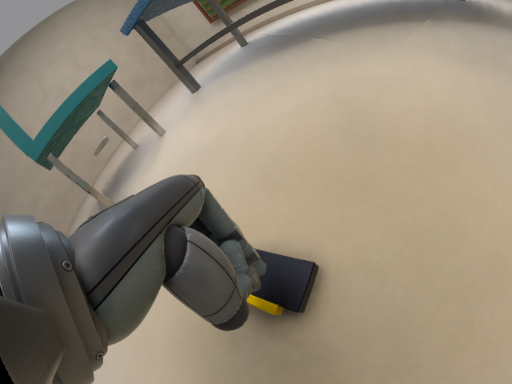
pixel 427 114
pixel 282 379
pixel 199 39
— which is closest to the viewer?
pixel 282 379

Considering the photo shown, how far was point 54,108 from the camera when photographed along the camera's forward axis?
154.8cm

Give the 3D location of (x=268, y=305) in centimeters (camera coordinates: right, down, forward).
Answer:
(1.4, 12.3, 19.3)

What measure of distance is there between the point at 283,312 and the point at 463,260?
22.0cm

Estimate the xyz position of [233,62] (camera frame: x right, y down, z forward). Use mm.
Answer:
(-165, -949, 1255)

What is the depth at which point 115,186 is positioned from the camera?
1.072 meters

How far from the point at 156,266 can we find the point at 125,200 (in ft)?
0.130

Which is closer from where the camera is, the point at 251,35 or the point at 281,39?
the point at 281,39

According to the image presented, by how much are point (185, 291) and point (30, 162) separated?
10.380 feet

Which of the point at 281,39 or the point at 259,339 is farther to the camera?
the point at 281,39

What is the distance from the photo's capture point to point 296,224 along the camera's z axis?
272 millimetres

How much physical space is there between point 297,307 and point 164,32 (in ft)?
14.443

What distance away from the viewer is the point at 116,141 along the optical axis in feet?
7.870

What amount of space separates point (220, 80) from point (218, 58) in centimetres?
131.7

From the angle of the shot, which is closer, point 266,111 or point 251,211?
point 251,211

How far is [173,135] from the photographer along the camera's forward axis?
0.869m

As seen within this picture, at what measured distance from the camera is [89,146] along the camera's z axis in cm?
207.2

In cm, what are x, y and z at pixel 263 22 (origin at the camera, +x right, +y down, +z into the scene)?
(11.3, -256.5, 227.8)

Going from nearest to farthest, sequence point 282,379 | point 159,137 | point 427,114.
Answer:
point 282,379 < point 427,114 < point 159,137

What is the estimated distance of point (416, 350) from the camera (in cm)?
10.6

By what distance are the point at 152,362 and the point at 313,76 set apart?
0.785m

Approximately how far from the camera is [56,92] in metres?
1.516

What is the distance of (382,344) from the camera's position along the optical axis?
131 mm
